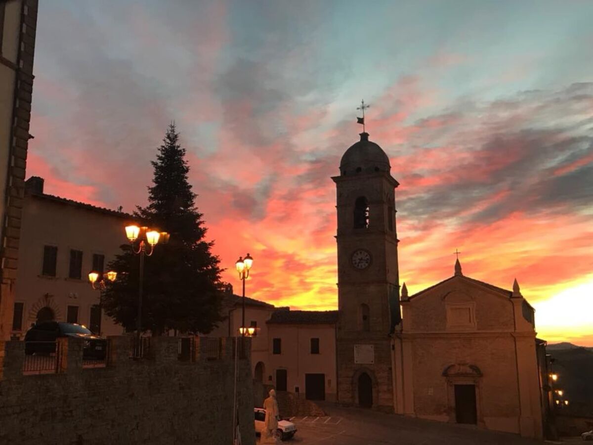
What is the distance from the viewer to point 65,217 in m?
32.0

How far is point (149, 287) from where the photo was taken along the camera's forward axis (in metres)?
27.6

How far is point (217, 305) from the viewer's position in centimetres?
2953

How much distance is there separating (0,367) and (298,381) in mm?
38582

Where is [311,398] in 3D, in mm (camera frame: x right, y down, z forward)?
(1386, 16149, 47906)

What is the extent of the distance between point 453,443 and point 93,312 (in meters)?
24.8

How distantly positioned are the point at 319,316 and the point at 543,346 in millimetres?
21244

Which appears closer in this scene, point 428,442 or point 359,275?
point 428,442

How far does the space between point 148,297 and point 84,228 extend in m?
9.14

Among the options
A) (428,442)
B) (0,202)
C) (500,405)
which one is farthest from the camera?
(500,405)

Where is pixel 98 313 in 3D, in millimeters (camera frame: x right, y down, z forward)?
(-12754, 5829, 33500)

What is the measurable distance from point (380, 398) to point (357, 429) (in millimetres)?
9481

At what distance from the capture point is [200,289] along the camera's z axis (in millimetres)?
28859

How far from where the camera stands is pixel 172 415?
18.7 m

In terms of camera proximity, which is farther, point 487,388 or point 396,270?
point 396,270

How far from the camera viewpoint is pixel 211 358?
22.9 meters

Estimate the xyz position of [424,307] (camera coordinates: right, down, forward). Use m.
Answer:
(11.01, 7.30, 44.91)

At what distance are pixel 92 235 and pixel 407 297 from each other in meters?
26.4

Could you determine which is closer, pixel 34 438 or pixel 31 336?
pixel 34 438

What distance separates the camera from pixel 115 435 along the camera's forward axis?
52.2 feet

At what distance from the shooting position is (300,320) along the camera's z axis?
164 feet

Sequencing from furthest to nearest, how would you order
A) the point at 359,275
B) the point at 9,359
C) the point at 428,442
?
the point at 359,275 > the point at 428,442 > the point at 9,359

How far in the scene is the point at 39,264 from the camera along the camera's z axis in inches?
1193
